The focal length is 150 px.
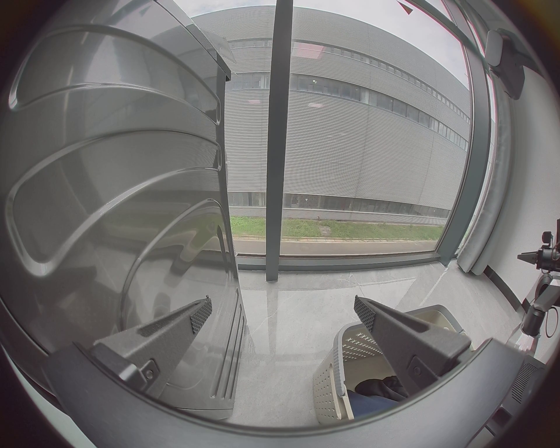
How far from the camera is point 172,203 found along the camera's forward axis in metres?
0.143

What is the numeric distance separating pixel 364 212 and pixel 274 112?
711 millimetres

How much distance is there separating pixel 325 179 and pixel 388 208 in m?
0.459

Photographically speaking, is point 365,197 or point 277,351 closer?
point 277,351

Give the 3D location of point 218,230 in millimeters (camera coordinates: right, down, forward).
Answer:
(-119, 14, 287)

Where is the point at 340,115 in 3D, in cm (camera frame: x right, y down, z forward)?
(28.7, -50.5, 58.9)

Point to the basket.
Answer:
(332, 379)

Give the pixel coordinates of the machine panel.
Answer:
(117, 192)

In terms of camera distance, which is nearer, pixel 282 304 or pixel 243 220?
pixel 282 304

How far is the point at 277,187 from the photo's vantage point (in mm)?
583

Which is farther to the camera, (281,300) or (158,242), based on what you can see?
(281,300)

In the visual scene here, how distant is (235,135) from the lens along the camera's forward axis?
0.605 metres

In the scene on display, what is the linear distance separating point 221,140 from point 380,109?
0.799 metres

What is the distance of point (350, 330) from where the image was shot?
0.268 metres

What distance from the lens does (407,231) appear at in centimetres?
89.0

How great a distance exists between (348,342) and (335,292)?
46.4cm

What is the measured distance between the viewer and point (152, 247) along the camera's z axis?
11.4 centimetres

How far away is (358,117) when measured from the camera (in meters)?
0.587

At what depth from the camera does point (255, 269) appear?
0.879 m
